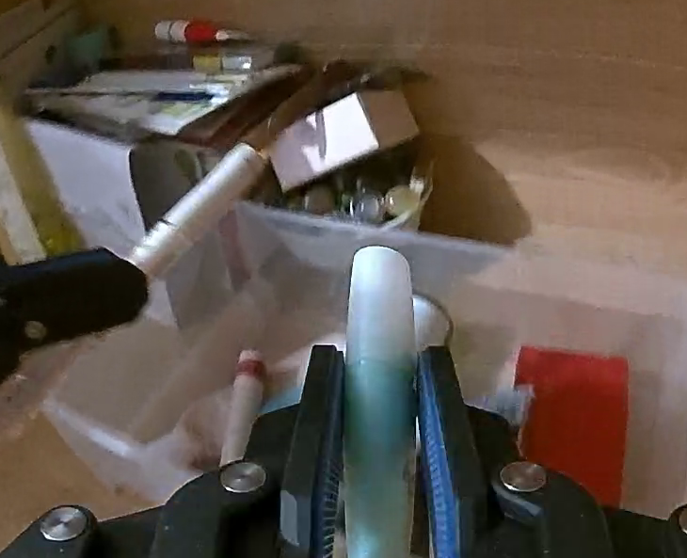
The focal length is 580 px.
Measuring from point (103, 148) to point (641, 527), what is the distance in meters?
0.309

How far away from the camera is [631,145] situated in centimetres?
31.9

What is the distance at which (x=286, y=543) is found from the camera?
7.5 cm

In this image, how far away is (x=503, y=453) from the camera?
8.9 centimetres

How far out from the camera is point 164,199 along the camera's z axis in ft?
1.076

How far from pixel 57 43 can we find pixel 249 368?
1.089 ft

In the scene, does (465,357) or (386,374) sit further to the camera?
(465,357)

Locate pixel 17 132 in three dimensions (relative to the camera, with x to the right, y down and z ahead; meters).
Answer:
(-0.210, -0.089, 0.323)

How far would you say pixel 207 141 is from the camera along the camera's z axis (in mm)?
326

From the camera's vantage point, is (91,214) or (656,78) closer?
(656,78)

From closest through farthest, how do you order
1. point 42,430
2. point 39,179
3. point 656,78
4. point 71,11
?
point 656,78 → point 42,430 → point 39,179 → point 71,11

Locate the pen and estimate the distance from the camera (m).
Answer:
(206,211), 0.186 m

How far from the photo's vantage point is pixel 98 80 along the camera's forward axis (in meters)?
0.361

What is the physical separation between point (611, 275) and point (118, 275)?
20.3 centimetres

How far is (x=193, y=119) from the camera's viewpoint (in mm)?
301

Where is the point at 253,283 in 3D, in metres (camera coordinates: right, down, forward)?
(-0.055, 0.003, 0.355)

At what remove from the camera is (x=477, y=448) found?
0.293ft

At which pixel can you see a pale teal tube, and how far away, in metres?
(380, 352), 0.116 metres

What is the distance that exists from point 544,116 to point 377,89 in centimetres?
10.5
